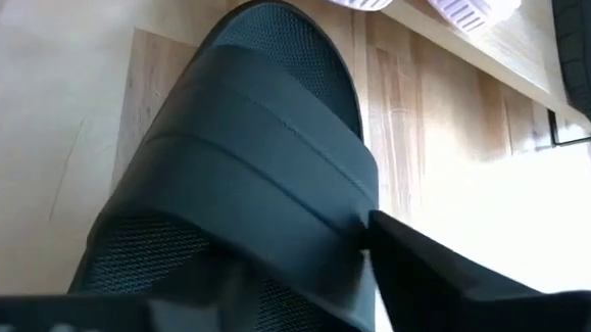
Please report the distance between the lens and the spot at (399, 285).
approx. 8.3 centimetres
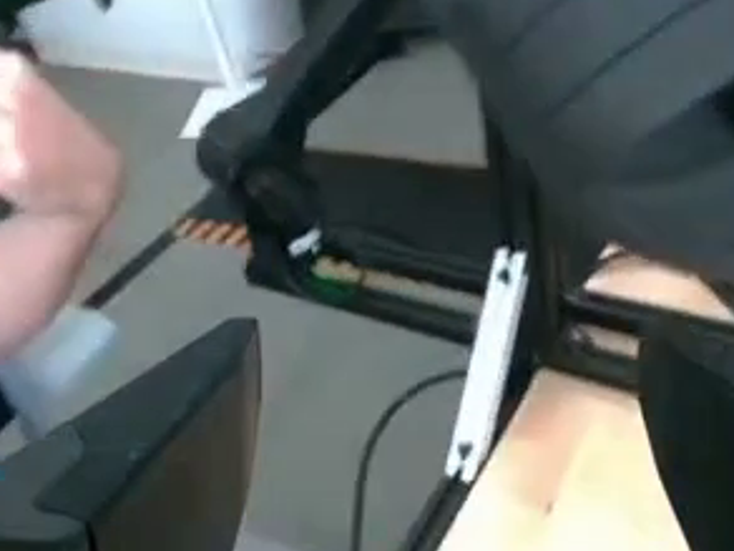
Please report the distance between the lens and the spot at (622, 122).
approx. 21.6 centimetres
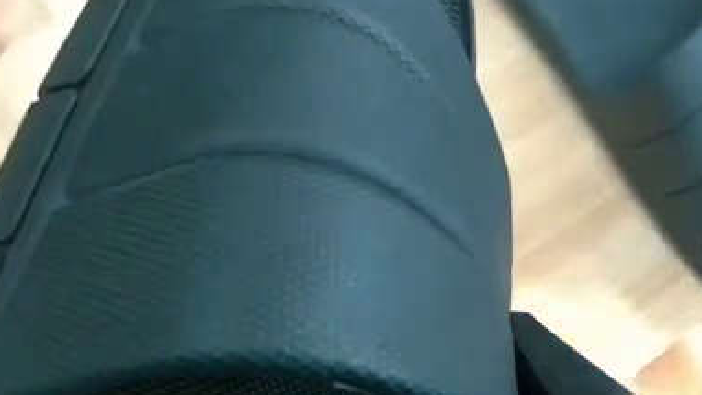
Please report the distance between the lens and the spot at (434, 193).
approx. 8.0 centimetres
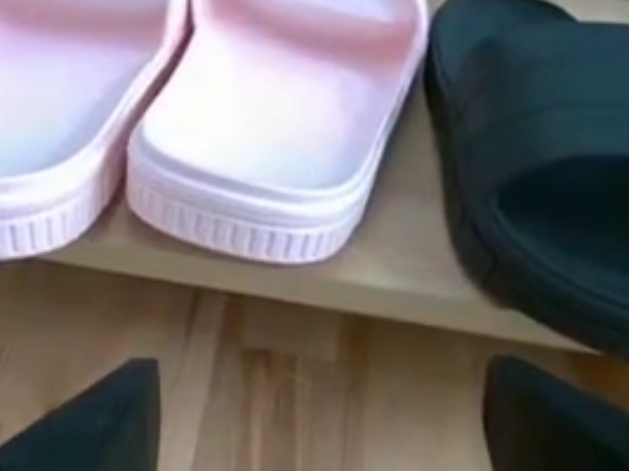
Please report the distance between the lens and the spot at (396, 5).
approx. 31.6 centimetres
